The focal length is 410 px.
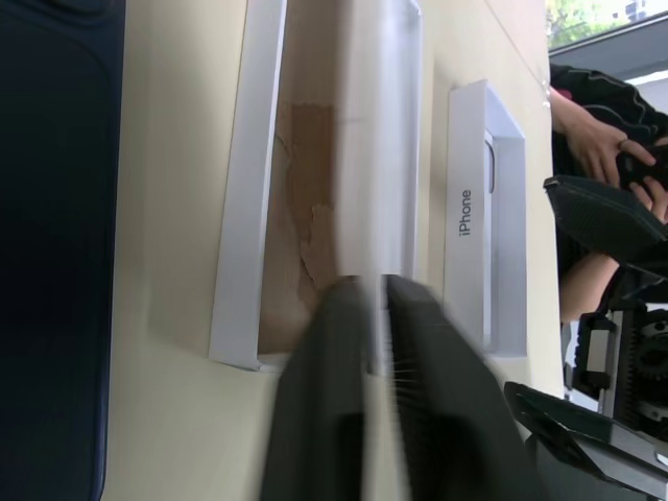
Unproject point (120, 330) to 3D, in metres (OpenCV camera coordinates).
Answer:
(-0.056, 0.020, 0.106)

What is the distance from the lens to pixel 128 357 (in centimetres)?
10.8

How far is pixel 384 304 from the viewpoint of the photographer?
0.088m

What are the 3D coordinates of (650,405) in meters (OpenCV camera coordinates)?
(0.117, 0.057, 0.150)

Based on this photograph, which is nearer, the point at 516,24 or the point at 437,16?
the point at 437,16

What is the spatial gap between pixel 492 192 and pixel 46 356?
0.991 ft

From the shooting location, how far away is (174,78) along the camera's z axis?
0.120 meters

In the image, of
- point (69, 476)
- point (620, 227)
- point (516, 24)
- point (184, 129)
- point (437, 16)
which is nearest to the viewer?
point (69, 476)

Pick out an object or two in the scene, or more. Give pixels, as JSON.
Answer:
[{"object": "lid", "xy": [491, 208]}]

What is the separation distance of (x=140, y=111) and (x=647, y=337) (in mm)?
197

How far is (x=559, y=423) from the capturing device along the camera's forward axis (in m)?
0.121

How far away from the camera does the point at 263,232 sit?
0.127m

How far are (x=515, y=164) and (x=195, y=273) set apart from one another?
0.916ft

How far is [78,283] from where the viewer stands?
9.5cm

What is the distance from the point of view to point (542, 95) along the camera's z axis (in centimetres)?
49.5

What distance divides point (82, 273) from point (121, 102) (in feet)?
0.151

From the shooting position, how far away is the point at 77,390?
9.4 cm
